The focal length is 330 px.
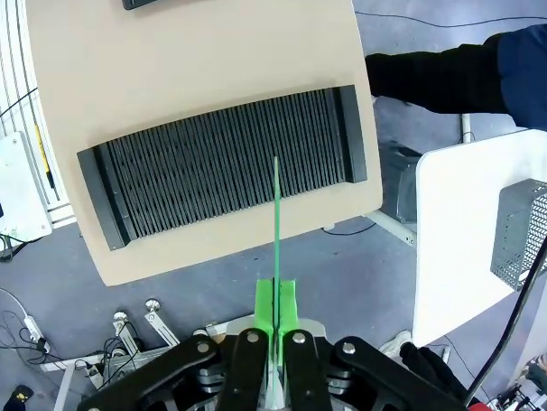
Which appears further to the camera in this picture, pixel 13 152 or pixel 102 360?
pixel 102 360

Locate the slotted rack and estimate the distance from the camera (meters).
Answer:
[226,163], 0.539 meters

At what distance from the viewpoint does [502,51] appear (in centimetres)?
59.6

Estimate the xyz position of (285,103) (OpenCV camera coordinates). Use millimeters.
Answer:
(21, -175, 534)

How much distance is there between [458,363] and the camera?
237.7 centimetres

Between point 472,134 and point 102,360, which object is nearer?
point 102,360

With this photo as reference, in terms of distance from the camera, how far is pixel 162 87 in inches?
19.53

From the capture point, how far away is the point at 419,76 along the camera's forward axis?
3.173 feet

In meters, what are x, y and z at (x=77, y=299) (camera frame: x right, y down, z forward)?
(-1.041, 0.494, 1.443)

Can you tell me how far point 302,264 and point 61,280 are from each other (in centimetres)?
129.5

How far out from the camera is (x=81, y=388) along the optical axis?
158.0 cm

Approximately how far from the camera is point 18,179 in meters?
0.556

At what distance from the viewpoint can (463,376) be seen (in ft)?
8.199

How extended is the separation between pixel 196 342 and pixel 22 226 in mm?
740

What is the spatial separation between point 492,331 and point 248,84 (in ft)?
10.227

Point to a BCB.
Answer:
(276, 213)

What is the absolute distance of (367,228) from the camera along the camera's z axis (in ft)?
5.693

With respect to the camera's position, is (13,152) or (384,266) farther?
(384,266)

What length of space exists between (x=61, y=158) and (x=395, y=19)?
64.41 inches
